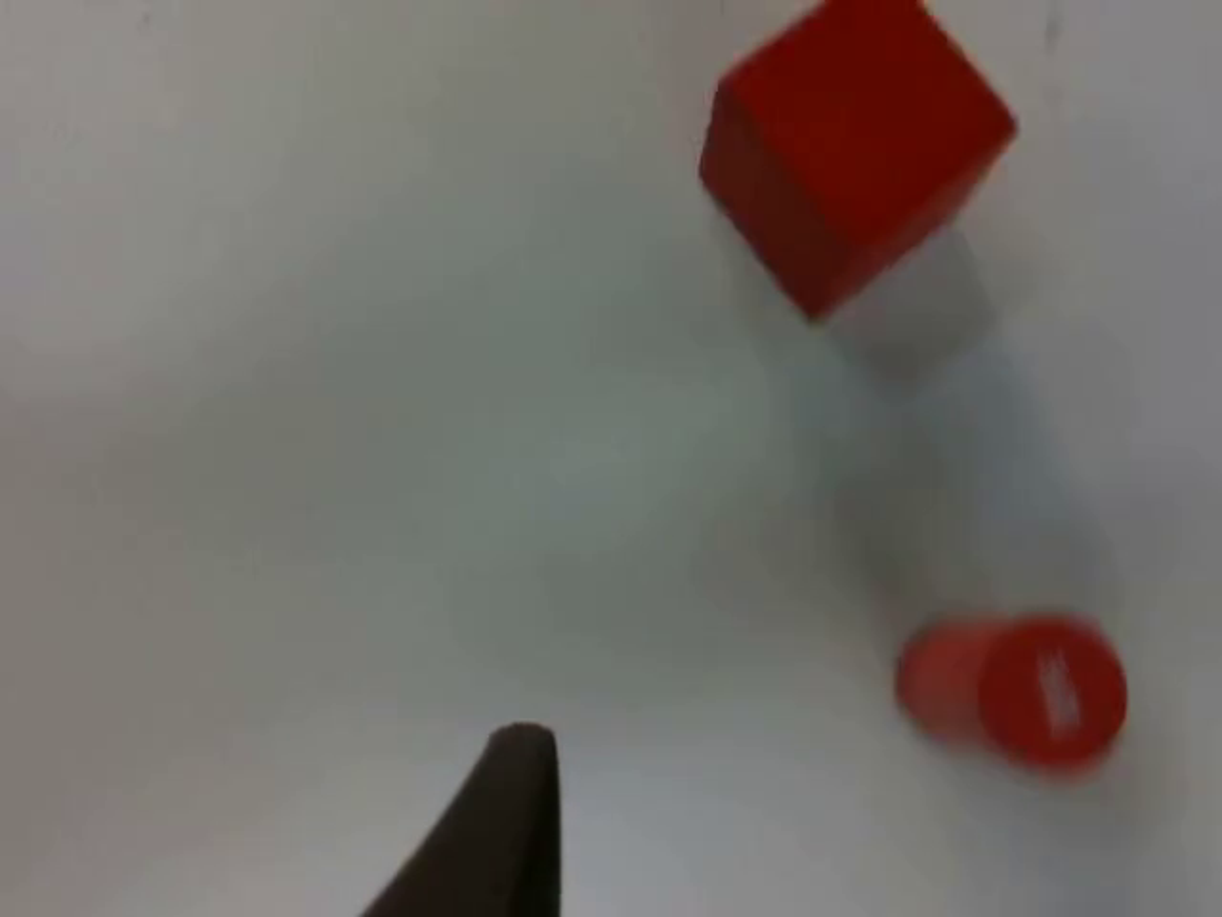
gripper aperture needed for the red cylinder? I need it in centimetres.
around 2.6 centimetres
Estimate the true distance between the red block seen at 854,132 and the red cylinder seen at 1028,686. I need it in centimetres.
around 11.4 centimetres
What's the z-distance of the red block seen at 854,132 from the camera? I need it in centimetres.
around 23.5 centimetres
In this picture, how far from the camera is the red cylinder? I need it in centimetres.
around 21.8 centimetres
